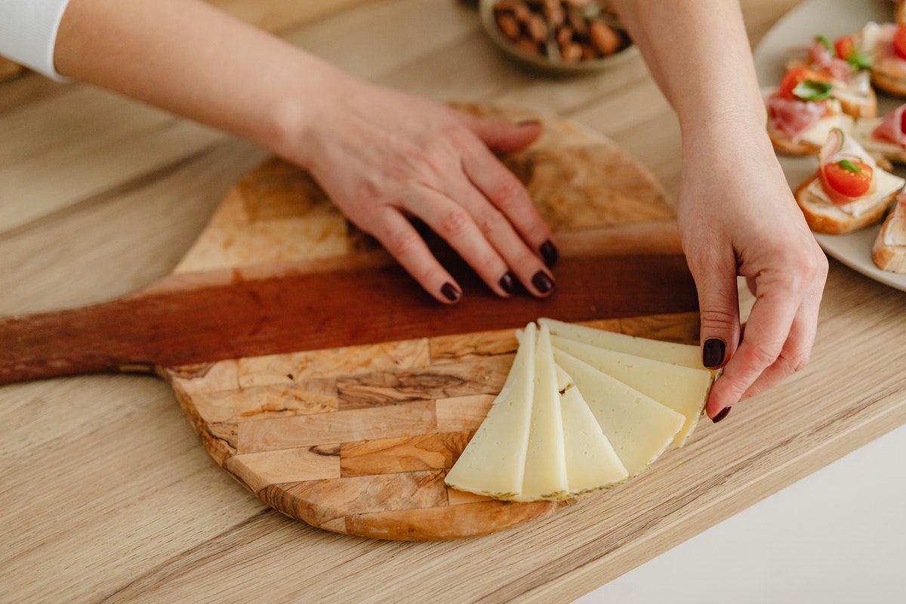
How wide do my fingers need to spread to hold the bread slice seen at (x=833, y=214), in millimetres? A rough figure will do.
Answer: about 54mm
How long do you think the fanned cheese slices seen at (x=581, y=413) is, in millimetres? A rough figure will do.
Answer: about 160mm
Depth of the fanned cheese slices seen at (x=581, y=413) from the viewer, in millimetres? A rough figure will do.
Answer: about 512mm
